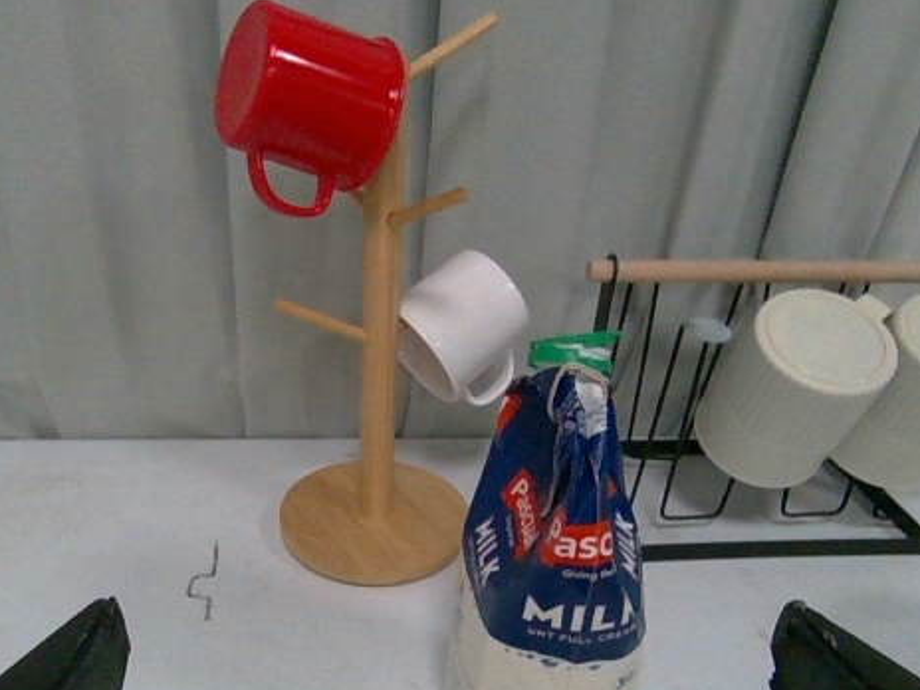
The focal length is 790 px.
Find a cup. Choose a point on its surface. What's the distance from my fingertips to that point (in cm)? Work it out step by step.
Where the fingertips would meet: at (433, 607), depth ~ 10.2 cm
Cup: at (462, 318), depth ~ 44.9 cm
Forward = object depth - fingertip depth = 44.9 - 10.2 = 34.7 cm
Right of the fingertips ~ 4.7 cm
Down from the fingertips ~ -9.1 cm
Distance = sqrt(forward**2 + right**2 + down**2) = sqrt(34.7**2 + 4.7**2 + (-9.1)**2) = 36.2 cm
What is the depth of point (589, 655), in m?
0.284
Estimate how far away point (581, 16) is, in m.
0.437
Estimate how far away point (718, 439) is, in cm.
47.2
